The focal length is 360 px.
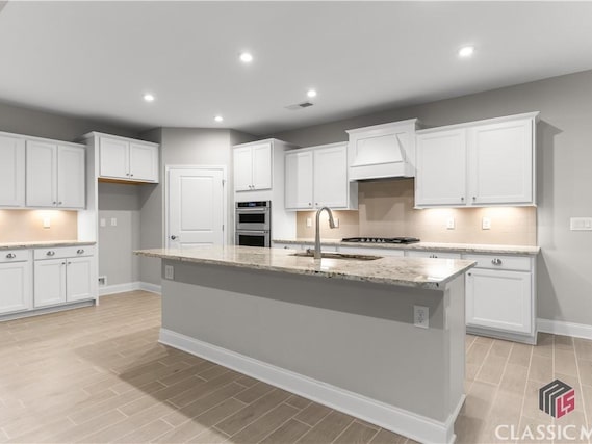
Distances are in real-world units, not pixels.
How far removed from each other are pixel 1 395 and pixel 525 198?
469 centimetres

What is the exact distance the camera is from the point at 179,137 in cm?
572

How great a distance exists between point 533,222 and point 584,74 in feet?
5.04

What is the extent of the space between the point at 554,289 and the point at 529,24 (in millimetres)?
2612

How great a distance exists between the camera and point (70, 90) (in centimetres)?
407

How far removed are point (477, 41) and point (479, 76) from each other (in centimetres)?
83

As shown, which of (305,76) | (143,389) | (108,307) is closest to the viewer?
(143,389)

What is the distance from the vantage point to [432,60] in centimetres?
333

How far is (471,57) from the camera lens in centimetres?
327

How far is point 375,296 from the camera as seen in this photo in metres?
2.09

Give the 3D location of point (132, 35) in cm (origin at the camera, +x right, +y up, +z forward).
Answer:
(-132, 150, 286)

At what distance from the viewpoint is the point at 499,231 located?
4067 millimetres

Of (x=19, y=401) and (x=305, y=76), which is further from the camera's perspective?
(x=305, y=76)

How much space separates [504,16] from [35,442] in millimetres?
4030

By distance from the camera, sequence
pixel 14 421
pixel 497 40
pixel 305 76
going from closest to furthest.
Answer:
pixel 14 421, pixel 497 40, pixel 305 76

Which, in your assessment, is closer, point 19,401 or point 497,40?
point 19,401

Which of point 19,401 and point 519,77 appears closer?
point 19,401

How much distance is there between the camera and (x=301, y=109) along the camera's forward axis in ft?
15.9

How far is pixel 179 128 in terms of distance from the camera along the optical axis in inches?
225

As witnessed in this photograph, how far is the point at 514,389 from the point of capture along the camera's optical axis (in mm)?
2527

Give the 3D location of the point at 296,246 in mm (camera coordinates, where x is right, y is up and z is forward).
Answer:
(-2, -353, 5028)

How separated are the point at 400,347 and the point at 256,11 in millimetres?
2435

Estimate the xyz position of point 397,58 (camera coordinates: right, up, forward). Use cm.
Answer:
(94, 150, 329)
